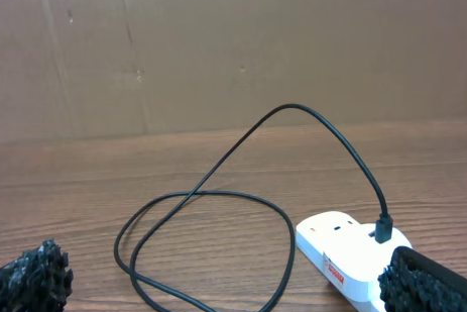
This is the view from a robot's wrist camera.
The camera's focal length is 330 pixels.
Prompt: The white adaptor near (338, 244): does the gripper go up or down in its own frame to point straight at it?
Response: Down.

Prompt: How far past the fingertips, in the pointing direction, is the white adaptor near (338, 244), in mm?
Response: 139 millimetres.

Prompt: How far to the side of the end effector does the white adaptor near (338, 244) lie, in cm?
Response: 8.8 centimetres right.

